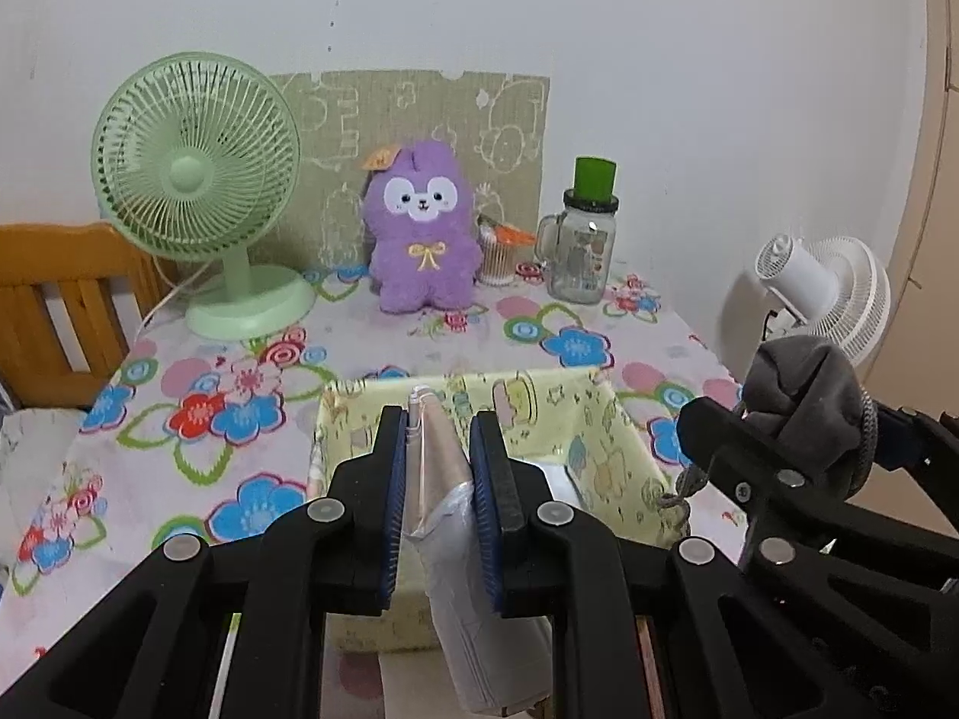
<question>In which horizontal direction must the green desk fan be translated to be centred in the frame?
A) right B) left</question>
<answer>A)</answer>
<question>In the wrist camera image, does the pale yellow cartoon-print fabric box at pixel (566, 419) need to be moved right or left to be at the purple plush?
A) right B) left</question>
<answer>B)</answer>
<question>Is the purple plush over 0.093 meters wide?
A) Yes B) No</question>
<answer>A)</answer>
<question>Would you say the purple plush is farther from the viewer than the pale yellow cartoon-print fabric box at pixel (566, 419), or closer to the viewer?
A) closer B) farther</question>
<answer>B)</answer>
